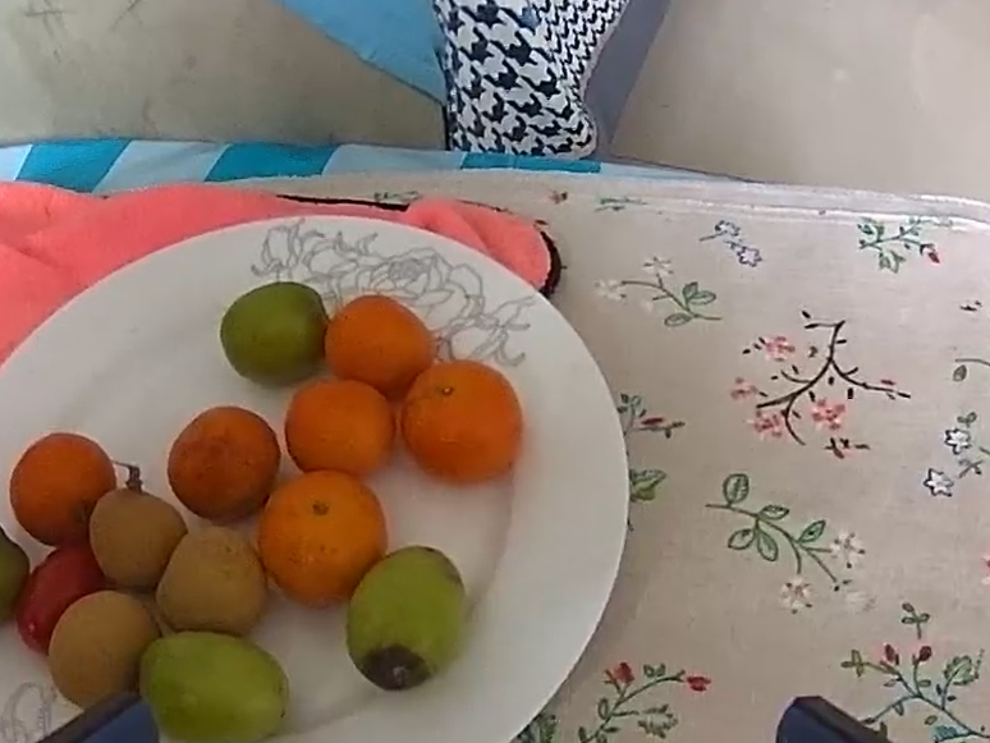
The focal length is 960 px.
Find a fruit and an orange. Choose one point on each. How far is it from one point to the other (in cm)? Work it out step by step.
Fruit: pixel (403, 627), depth ~ 21.5 cm
Orange: pixel (325, 523), depth ~ 23.1 cm
Offset across the image ~ 3.0 cm
Depth offset = 23.1 - 21.5 = 1.6 cm
Total distance = sqrt(offset across the image**2 + depth offset**2) = sqrt(3.0**2 + 1.6**2) = 3.4 cm
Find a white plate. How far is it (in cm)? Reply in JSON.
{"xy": [127, 362], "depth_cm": 29.5}
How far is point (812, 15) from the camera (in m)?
1.037
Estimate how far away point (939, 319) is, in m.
0.294
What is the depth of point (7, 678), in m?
0.232
